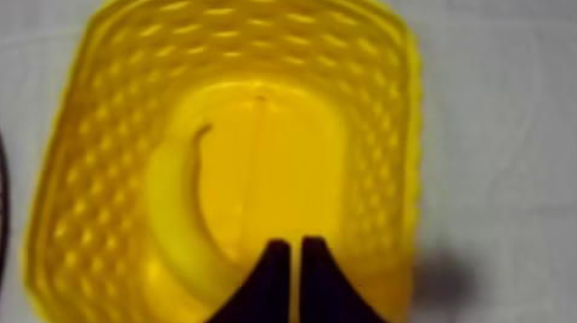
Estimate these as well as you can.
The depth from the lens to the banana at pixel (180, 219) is 29.8 cm.
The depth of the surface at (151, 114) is 30.8 cm.
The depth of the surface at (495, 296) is 28.3 cm.
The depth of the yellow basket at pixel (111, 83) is 26.6 cm.
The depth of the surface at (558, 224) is 30.0 cm.
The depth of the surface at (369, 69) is 28.0 cm.
